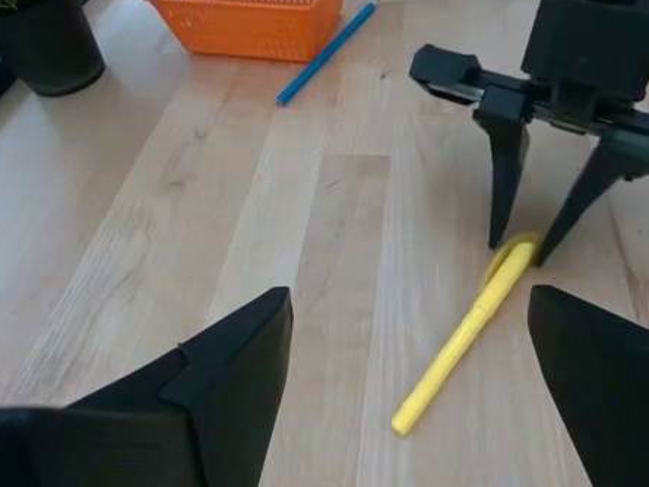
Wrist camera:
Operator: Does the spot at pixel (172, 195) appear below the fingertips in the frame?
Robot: No.
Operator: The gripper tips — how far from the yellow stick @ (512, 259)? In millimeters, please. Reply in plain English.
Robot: The yellow stick @ (512, 259) lies roughly 173 millimeters from the fingertips.
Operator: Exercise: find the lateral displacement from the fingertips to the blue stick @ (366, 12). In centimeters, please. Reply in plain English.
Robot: The lateral offset of the blue stick @ (366, 12) from the gripper fingertips is 1.7 centimeters left.
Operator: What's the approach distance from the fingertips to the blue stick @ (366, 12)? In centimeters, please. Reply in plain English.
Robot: Ignoring sideways offset, the blue stick @ (366, 12) is ahead of the fingertips along the tool axis by 39.9 centimeters.
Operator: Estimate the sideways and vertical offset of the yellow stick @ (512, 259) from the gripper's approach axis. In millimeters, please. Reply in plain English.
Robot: To line the gripper up with the yellow stick @ (512, 259) in its own frame, it should move 69 millimeters right and 53 millimeters down.
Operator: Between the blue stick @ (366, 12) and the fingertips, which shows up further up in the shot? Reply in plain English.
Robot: The blue stick @ (366, 12) is further up in the shot.
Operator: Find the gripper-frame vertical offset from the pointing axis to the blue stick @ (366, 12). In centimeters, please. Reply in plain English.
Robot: The TCP, moving up or down in the tool frame to center on the blue stick @ (366, 12), needs to go 9.5 centimeters up.
